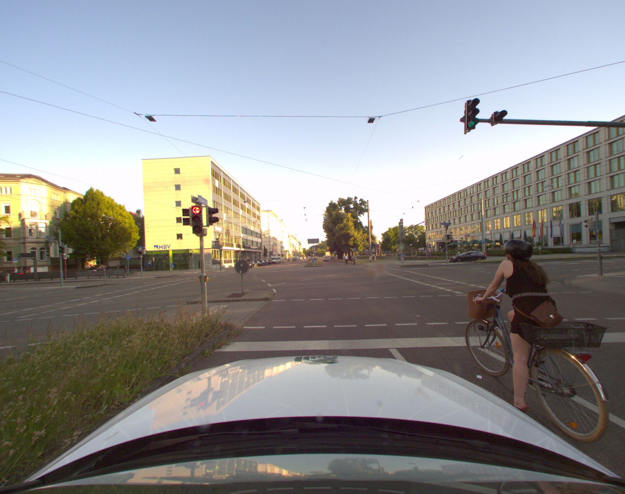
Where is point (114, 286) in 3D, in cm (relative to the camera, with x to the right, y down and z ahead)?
(-1458, 292, 1945)

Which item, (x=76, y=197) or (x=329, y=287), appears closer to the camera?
(x=329, y=287)

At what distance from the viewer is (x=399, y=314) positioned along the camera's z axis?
704 centimetres

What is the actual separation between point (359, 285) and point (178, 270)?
42.5 m

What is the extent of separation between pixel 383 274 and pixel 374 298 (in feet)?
34.5

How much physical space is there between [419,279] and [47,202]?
6304 cm

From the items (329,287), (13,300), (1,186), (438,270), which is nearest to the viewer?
(329,287)

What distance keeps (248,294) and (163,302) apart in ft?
11.7

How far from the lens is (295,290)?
12470 millimetres

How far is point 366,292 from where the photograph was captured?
11.3m

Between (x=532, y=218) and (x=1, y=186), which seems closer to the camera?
(x=1, y=186)

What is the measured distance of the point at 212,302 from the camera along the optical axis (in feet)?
32.0

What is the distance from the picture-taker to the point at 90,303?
1218cm

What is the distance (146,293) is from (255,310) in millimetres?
10263

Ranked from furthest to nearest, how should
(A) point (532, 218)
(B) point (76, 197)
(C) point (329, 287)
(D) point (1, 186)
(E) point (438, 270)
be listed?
(A) point (532, 218)
(B) point (76, 197)
(D) point (1, 186)
(E) point (438, 270)
(C) point (329, 287)

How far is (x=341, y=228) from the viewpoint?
6036 centimetres

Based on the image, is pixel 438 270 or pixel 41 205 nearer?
pixel 438 270

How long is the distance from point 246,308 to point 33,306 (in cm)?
1194

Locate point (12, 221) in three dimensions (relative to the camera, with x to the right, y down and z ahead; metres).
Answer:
(-49.67, -4.17, 44.00)

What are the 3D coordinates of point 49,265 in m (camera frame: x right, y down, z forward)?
(-45.28, 3.15, 45.61)

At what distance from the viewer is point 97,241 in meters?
45.8

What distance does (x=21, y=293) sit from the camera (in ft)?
59.2

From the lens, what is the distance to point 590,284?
1176cm
